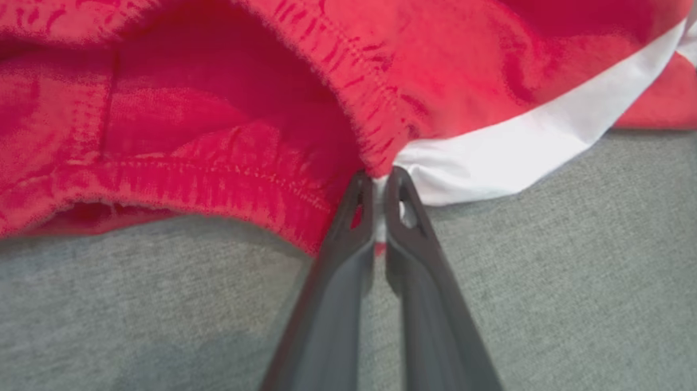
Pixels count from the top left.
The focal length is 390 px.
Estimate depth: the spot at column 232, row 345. 109 millimetres
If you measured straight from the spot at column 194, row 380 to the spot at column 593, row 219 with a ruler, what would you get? 157 millimetres
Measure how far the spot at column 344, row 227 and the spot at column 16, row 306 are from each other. 83 millimetres
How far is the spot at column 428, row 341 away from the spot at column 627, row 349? 138 millimetres
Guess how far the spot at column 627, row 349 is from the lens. 153 millimetres
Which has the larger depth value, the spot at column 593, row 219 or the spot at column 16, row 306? The spot at column 593, row 219
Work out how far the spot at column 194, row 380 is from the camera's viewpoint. 105 millimetres
